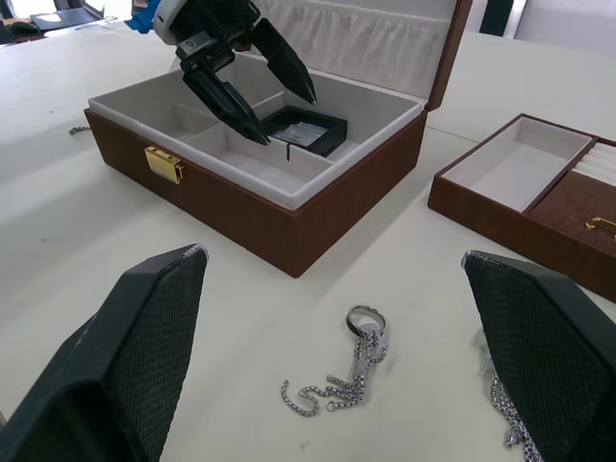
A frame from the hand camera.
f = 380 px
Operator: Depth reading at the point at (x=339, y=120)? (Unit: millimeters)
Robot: 346 millimetres.
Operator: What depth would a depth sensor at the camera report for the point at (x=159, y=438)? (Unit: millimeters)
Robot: 72 millimetres.
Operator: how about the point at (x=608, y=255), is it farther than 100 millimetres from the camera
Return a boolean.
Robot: True
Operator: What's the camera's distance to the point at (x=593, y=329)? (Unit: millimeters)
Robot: 62 millimetres.
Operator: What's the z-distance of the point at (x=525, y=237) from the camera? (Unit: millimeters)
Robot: 243 millimetres.
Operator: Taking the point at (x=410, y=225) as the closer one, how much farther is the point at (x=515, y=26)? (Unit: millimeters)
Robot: 762 millimetres.
